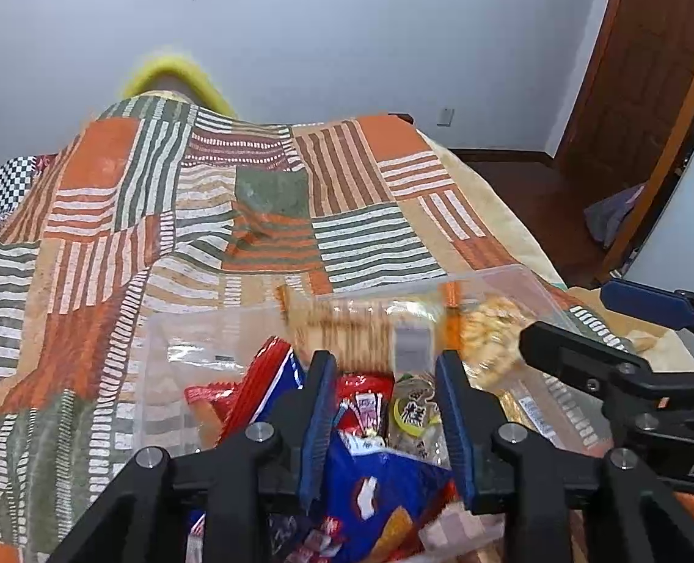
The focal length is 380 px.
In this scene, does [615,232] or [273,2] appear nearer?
[273,2]

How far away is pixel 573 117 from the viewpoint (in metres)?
1.768

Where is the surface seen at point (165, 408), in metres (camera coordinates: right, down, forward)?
(-0.106, 0.073, 0.191)

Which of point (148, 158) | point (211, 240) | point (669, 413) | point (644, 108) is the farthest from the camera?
point (644, 108)

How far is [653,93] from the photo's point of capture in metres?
1.205

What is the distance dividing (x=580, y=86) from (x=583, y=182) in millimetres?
591

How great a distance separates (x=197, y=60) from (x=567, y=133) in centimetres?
201.8

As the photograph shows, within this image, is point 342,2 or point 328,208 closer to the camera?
point 328,208

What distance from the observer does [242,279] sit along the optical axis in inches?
15.59

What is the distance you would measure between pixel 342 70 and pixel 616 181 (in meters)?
1.517

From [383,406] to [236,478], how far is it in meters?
0.116

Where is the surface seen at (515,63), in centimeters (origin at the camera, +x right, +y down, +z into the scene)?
(83.8, -112.8, 155.1)

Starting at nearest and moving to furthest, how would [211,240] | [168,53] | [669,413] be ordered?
[669,413] → [211,240] → [168,53]

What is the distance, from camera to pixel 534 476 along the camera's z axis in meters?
0.059

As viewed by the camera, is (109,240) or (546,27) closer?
(109,240)

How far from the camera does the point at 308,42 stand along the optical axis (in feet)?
4.056

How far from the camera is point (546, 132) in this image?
1965mm

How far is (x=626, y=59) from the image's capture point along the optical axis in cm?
129.6

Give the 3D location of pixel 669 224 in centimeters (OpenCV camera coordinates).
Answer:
(107.9, -18.4, 91.2)

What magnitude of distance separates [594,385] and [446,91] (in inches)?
70.83

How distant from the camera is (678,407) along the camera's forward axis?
73 millimetres

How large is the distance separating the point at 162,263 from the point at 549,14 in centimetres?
207.6

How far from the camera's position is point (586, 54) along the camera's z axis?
153.3cm
